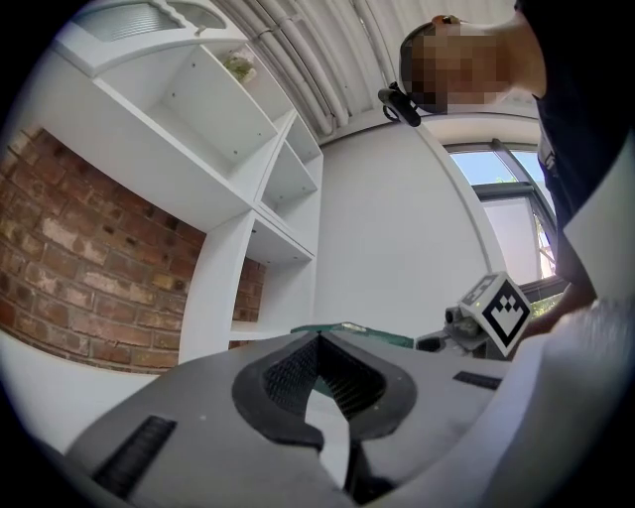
1. Ranking the surface at (235,251) and the surface at (412,270) by distance from the camera, which comes out farther?
surface at (412,270)
2. How far is the surface at (431,142) from me, looking through this camera? I need it in cm. Just the number.
91
3. Now find how far the surface at (325,335) is from the surface at (235,251). I need it in cm. Just the number.
26
4. Depth estimate for the surface at (250,302), please. I need it in cm. Just the number.
62
